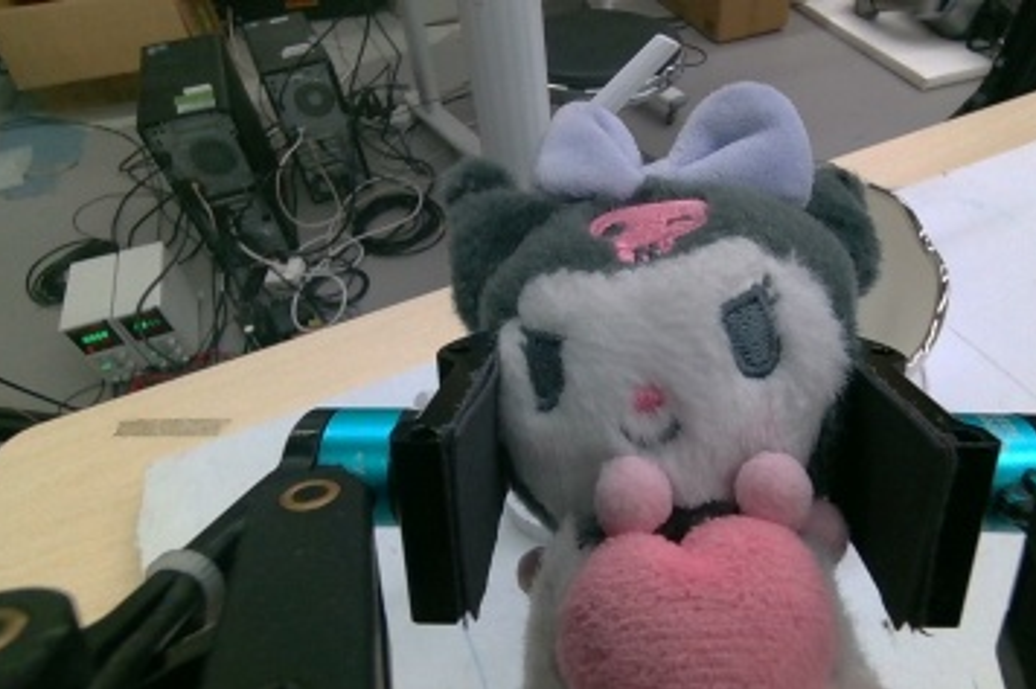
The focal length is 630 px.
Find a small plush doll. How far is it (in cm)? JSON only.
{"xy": [664, 277], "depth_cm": 8.4}
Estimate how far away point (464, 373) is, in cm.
8.7
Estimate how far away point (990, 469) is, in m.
0.071
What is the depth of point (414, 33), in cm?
173.2
